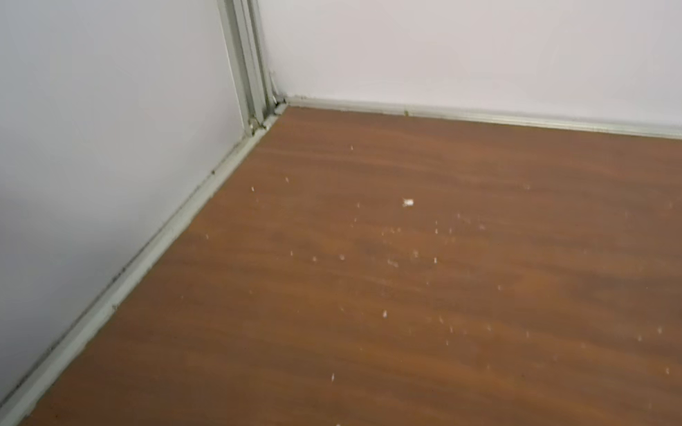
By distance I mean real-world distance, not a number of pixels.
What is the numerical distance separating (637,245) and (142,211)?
1.199ft

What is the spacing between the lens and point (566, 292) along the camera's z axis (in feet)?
0.908

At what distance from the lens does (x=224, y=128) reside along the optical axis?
0.461m

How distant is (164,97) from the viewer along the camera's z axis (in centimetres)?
39.1

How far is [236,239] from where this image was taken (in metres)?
0.338

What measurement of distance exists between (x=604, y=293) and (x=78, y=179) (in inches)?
13.76

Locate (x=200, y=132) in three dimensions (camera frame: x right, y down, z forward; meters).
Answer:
(-0.130, -0.070, 0.433)

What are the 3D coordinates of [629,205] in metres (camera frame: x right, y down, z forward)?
(0.209, -0.006, 0.329)

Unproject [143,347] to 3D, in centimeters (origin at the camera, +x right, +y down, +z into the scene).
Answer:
(-11.2, 7.1, 27.4)

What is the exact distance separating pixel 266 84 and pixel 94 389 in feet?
1.105

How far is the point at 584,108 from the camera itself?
1.432ft

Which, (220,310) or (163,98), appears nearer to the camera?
(220,310)

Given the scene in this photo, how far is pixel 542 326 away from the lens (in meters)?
0.261

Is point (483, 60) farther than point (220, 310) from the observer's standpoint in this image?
Yes

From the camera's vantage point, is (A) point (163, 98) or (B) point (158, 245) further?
(A) point (163, 98)

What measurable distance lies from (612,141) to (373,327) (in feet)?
0.894

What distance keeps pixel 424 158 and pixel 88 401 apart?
280 mm

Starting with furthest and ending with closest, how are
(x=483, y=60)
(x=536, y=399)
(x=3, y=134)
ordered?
(x=483, y=60), (x=3, y=134), (x=536, y=399)

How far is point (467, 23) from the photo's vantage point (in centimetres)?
44.3

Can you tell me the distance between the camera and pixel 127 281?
13.54 inches

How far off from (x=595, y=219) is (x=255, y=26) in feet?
1.191

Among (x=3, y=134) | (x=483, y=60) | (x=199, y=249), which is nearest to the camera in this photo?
(x=3, y=134)

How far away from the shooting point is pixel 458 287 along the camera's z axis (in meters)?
0.286
